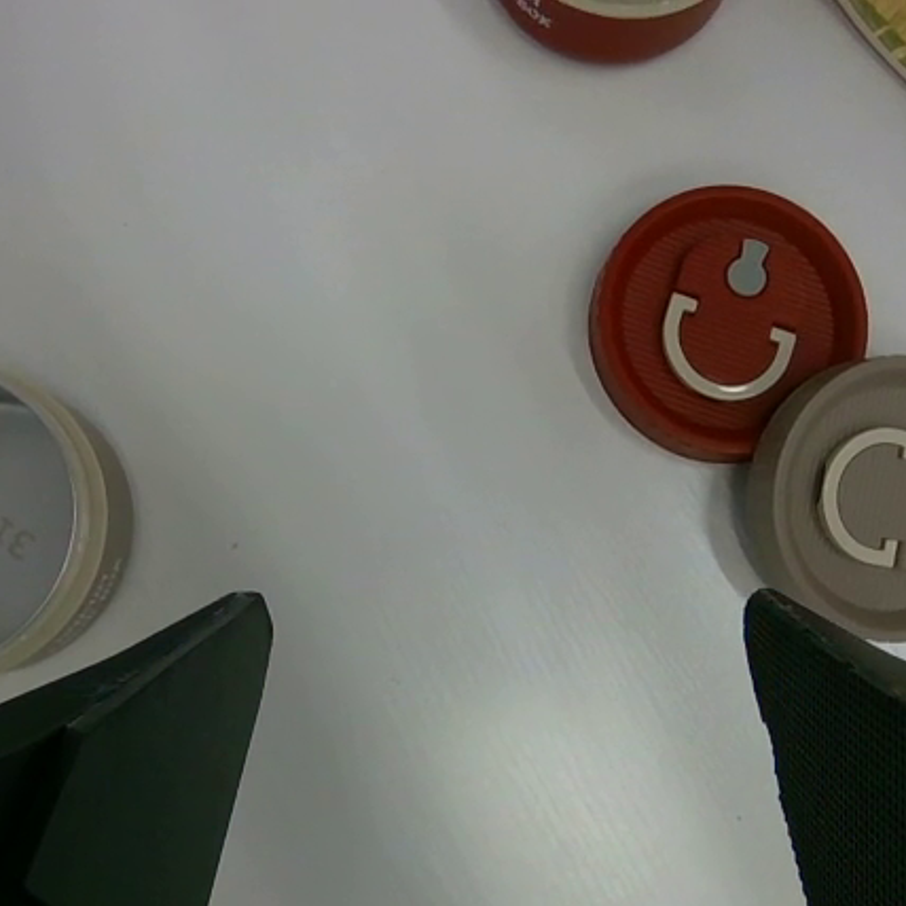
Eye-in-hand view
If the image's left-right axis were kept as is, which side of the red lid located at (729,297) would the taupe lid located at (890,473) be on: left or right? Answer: right
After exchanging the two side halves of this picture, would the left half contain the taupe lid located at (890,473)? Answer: yes
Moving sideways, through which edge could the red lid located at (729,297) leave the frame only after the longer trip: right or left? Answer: left
